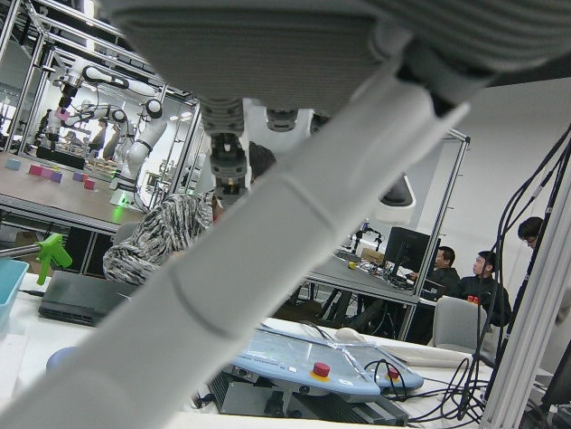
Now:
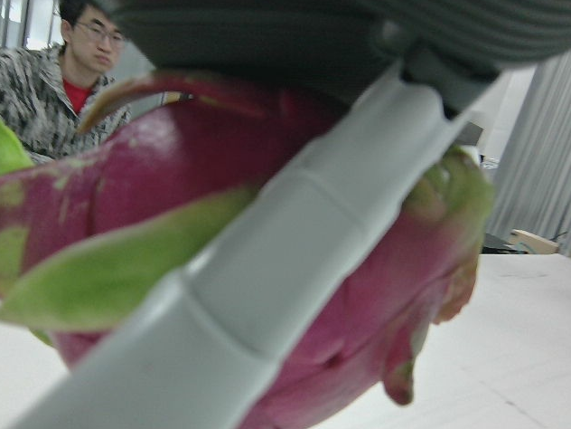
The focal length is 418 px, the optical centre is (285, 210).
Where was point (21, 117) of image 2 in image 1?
[173, 248]
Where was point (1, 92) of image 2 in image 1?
[162, 227]
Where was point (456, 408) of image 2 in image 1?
out of view
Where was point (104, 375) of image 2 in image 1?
out of view
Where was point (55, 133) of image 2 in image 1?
hidden
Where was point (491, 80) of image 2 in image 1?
on the gripper
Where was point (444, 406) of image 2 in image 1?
out of view
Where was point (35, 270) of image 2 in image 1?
out of view
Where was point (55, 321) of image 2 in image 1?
out of view
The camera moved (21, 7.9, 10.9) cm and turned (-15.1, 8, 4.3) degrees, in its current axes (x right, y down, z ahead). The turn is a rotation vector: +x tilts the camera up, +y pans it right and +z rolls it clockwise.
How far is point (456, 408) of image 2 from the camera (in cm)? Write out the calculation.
Same point in image 1: out of view, so can't triangulate
Estimated depth ~ 42.8 cm
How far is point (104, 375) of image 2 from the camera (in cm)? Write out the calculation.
Same point in image 1: out of view, so can't triangulate
Estimated depth ~ 6.7 cm
